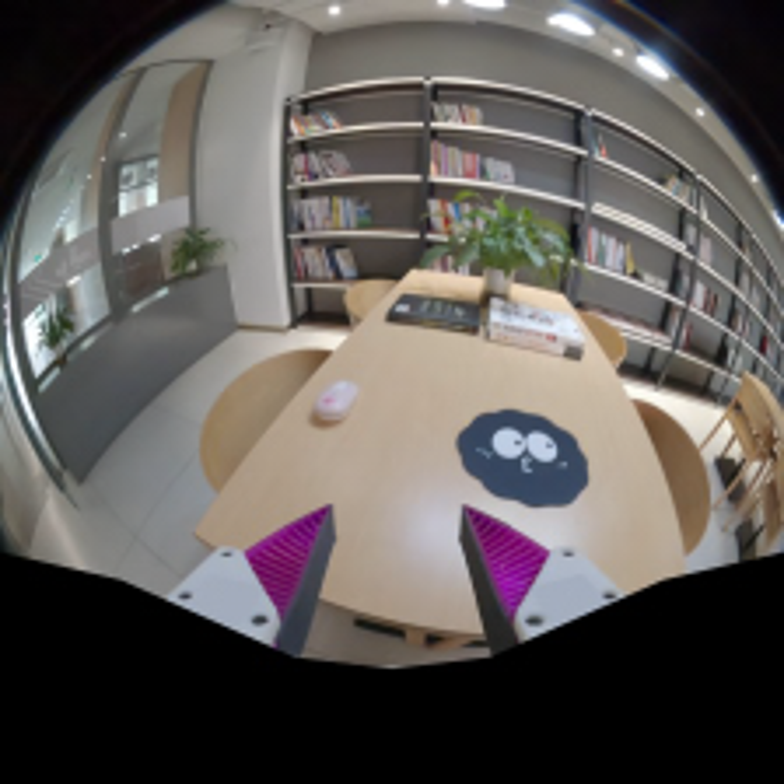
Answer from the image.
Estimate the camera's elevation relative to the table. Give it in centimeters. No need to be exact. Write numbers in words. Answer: Thirty-three centimetres
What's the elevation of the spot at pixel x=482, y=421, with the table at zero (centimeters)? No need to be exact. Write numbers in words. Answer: Zero centimetres
